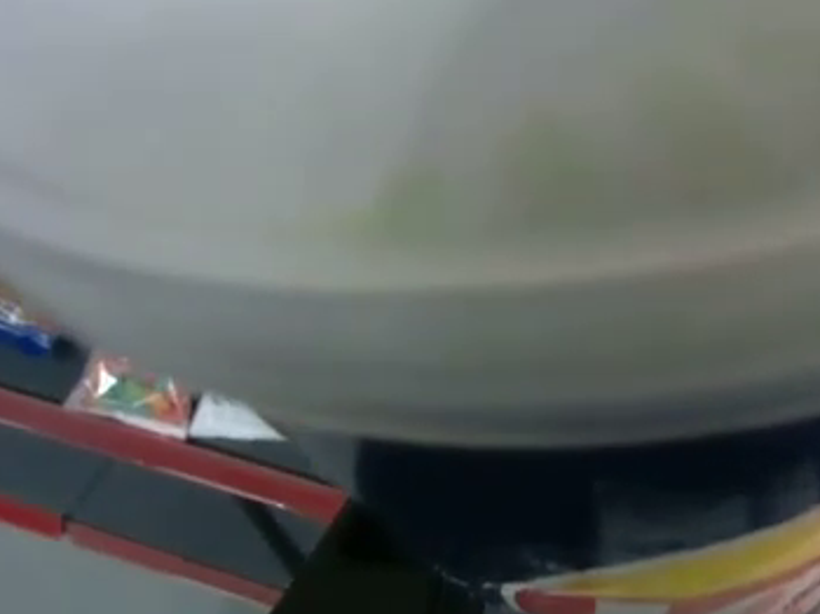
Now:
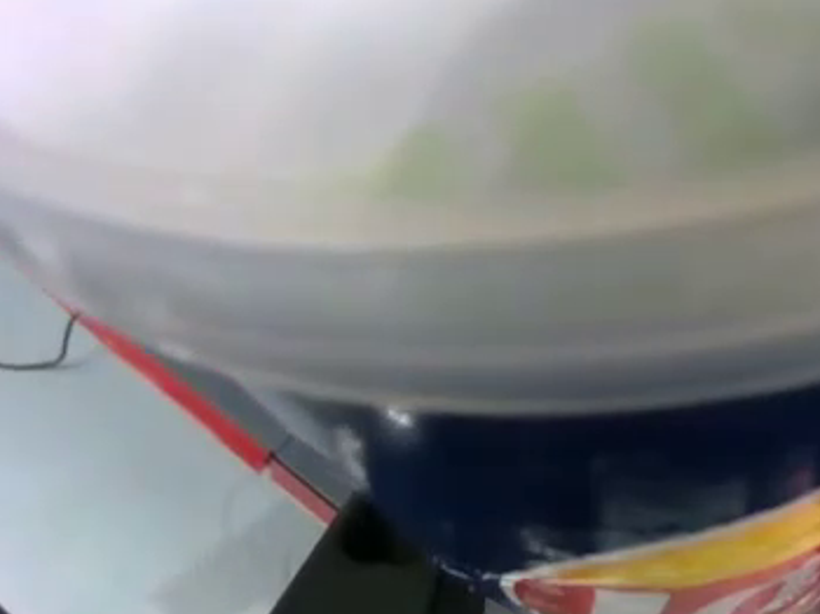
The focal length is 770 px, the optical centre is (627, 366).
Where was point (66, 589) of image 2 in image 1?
out of view
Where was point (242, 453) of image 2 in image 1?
[27, 524]
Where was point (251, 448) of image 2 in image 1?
[40, 517]
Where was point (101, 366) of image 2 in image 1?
out of view
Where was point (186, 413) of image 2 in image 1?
out of view
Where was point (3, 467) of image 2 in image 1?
out of view
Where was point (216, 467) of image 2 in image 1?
[16, 555]
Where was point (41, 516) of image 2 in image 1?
out of view
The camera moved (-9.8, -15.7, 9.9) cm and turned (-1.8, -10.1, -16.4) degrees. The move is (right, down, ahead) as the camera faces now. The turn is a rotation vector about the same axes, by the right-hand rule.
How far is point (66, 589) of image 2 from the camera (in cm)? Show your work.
Same point in image 1: out of view, so can't triangulate
Depth ≈ 117.3 cm
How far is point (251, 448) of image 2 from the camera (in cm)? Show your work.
Same point in image 1: (40, 517)
Lens distortion: small
Without the rotation = (40, 517) rotated by (1.8, 10.1, 16.4) degrees = (218, 343)
Disparity in y = 343 − 448 = -105 px
Pixels from centre = 343 − 366 = -23 px
Depth = (focal length × move down − pixels from centre × move ahead) ÷ disparity = (770 × (-15.7) − (-23) × 9.9) ÷ (-105) = (-12089 − (-227.7)) ÷ (-105) = -11861.3 ÷ (-105) = 113.0 cm
